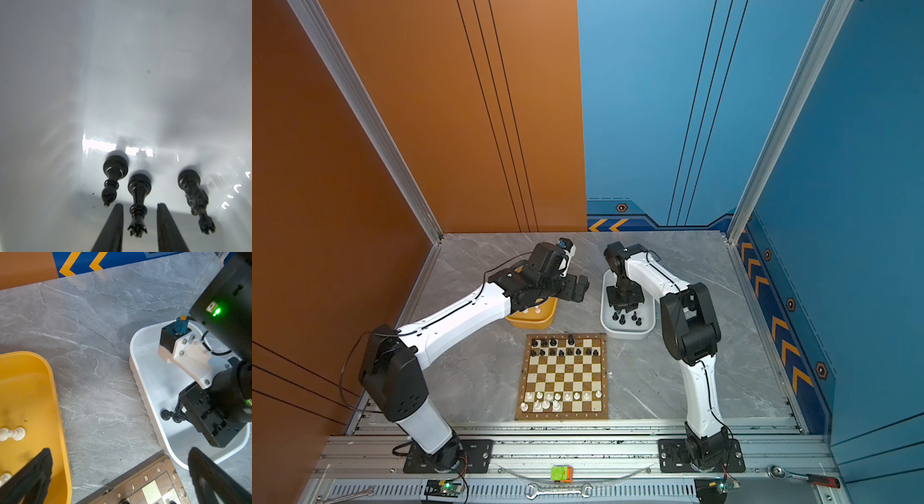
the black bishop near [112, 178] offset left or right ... Left by 2 centimeters
